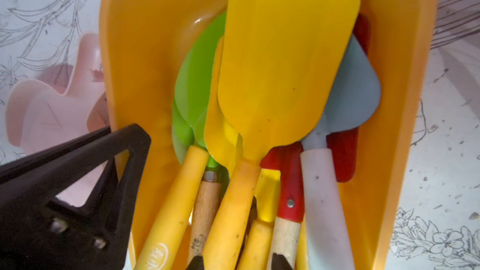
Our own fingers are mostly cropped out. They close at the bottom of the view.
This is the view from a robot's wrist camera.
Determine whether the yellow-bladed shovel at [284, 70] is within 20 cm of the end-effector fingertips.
yes
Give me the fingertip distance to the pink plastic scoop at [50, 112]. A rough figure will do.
0.26 m
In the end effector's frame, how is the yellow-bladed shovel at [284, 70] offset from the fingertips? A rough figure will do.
0.02 m right, 0.08 m up, 0.05 m forward
